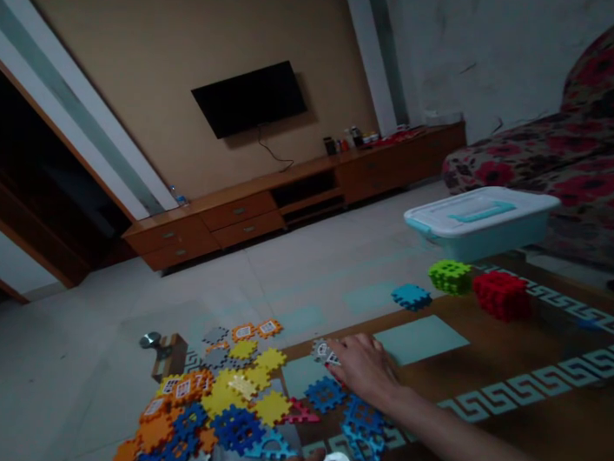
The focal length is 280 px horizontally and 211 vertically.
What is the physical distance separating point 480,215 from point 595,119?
46.94 inches

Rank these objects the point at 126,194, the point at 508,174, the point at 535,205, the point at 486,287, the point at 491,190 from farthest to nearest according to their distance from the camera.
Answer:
the point at 126,194, the point at 508,174, the point at 491,190, the point at 535,205, the point at 486,287

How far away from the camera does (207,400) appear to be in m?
0.451

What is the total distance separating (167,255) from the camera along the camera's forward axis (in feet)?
6.185

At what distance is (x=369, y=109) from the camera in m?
2.328

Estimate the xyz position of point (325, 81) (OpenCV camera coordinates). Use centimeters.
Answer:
(11.8, -144.3, 202.9)

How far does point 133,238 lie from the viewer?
1.661 metres

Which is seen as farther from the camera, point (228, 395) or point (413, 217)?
point (413, 217)

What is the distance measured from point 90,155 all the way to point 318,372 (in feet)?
6.867

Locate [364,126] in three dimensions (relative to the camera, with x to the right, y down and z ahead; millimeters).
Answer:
(459, -1167, 2413)

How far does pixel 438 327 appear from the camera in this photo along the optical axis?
0.526 meters

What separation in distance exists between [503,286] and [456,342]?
0.456 ft

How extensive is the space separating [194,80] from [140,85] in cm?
36.0

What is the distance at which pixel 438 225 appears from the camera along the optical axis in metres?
0.644

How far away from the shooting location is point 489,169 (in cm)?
113.5

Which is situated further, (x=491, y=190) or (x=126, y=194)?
(x=126, y=194)

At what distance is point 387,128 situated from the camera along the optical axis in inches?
94.74

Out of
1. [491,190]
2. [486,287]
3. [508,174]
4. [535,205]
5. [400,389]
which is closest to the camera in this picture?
[400,389]

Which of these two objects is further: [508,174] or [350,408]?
[508,174]

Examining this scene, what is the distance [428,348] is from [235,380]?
1.094 feet

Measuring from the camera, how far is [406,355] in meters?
0.481

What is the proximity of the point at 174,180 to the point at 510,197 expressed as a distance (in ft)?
6.641

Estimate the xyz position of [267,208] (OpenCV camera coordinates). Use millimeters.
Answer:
(-296, -210, 1942)
